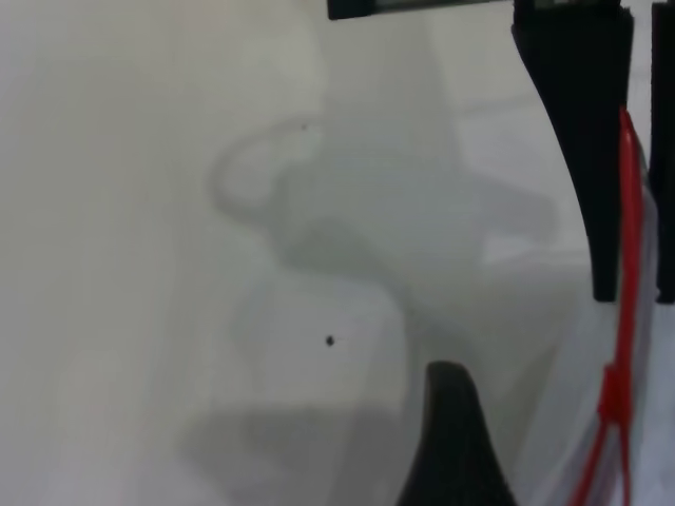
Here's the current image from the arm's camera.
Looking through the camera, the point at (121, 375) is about 28.1cm away.
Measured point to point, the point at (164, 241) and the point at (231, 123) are 6.7cm apart.
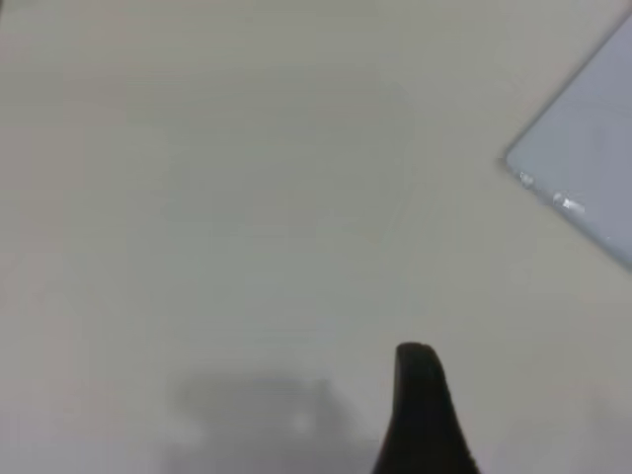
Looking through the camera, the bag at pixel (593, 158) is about 54.7cm away.
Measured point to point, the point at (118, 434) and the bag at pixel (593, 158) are 46.2cm apart.
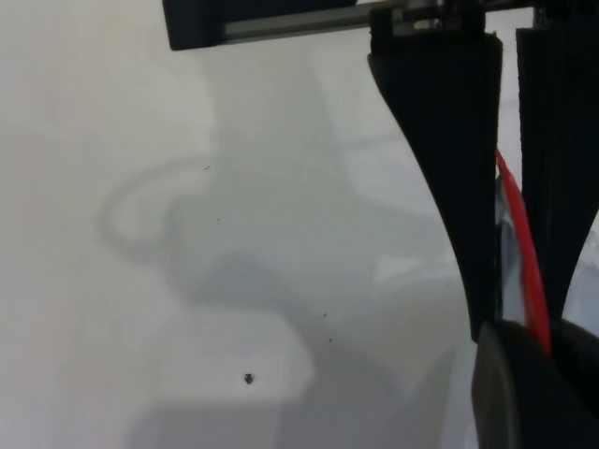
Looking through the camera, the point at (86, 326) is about 25.7cm away.
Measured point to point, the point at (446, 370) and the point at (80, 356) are 16.5cm apart.
